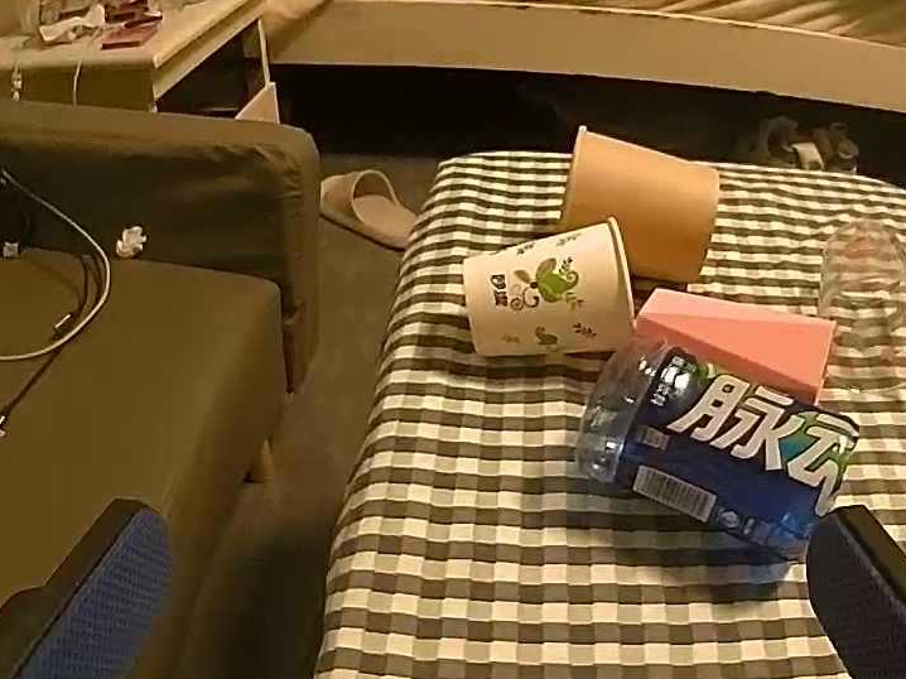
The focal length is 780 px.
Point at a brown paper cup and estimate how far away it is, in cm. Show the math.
Position in the image: (666, 202)
Edge pixels: (566, 188), (711, 232)
Size in the image = sqrt((711 - 566)^2 + (232 - 188)^2) = 152 px
Real size ≈ 8.7 cm
Distance = focal length * real size / size in the image = 780 * 8.7 / 152 = 44.6 cm
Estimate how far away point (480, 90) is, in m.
1.796
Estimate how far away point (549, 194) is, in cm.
55.3
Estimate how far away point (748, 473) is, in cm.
28.3
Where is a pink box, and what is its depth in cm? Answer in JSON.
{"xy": [765, 343], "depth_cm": 34.2}
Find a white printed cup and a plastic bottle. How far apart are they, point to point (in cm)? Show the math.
White printed cup: at (554, 293), depth ≈ 37.4 cm
Plastic bottle: at (674, 429), depth ≈ 29.6 cm
Difference in the image plane ≈ 6.7 cm
Depth difference = 37.4 - 29.6 = 7.8 cm
Total distance = sqrt(difference in the image plane^2 + depth difference^2) = sqrt(6.7^2 + 7.8^2) = 10.3 cm
